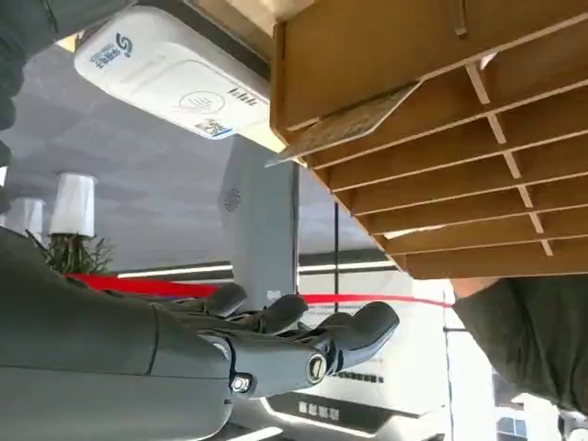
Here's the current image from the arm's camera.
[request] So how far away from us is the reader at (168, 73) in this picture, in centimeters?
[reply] Maybe 23.1 centimeters.
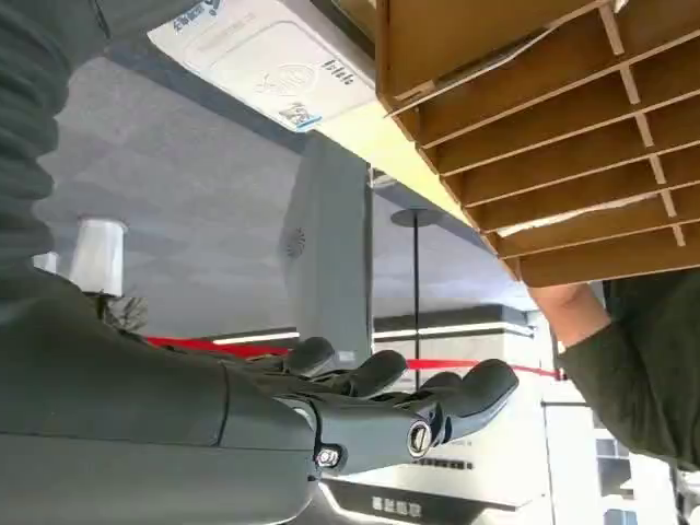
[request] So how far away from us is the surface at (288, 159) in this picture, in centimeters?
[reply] Maybe 201.9 centimeters.
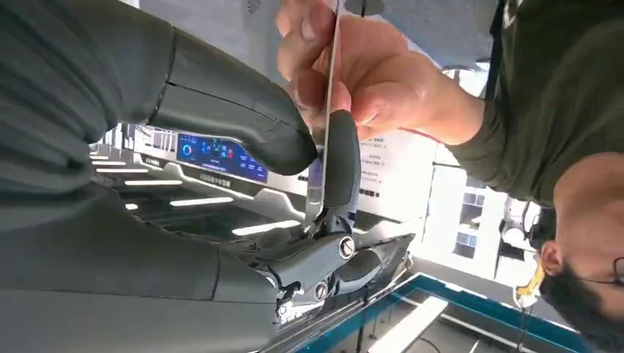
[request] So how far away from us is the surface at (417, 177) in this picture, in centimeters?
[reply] Maybe 463.3 centimeters.
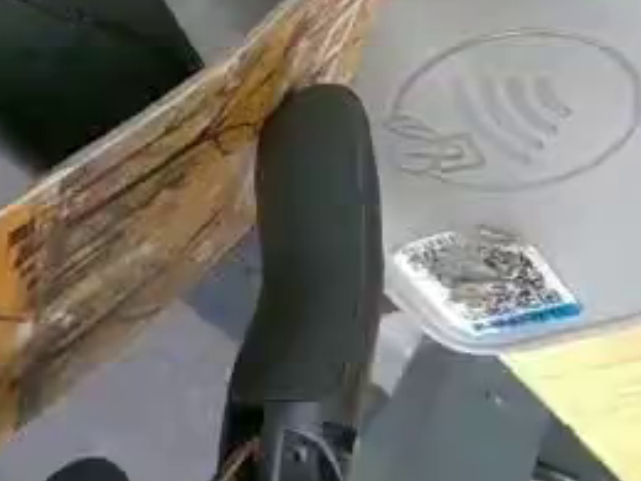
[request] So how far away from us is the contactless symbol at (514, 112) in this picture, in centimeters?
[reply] Maybe 14.4 centimeters.
